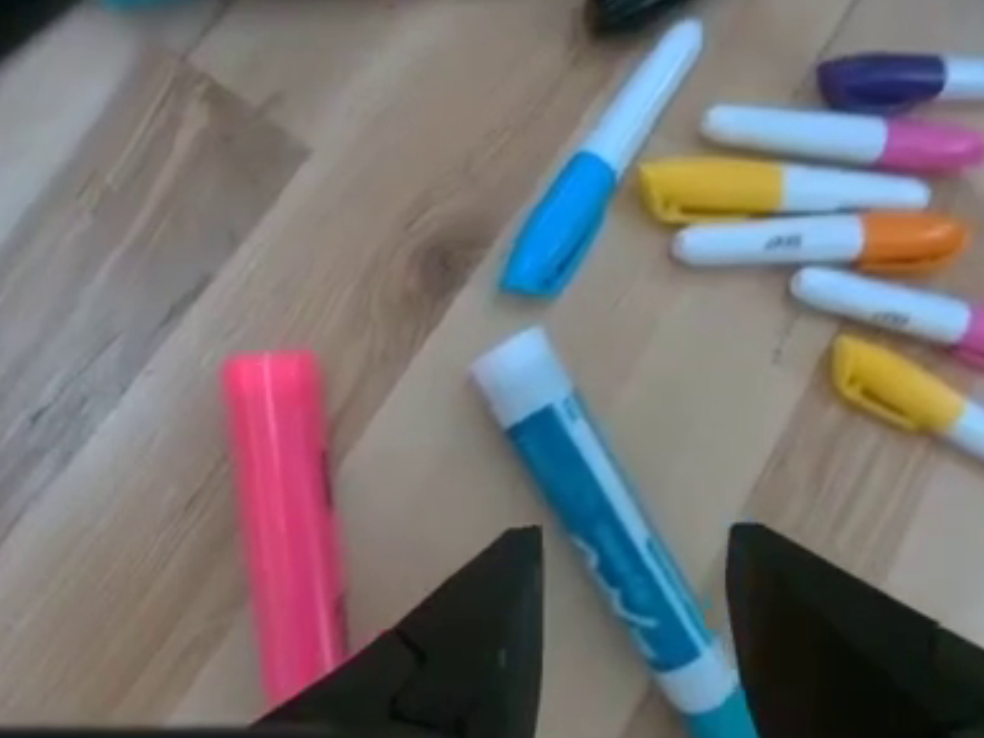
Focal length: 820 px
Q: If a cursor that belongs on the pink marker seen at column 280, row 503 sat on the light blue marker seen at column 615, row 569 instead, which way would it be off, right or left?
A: right
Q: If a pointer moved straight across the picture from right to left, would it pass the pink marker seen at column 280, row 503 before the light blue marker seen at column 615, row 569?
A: no
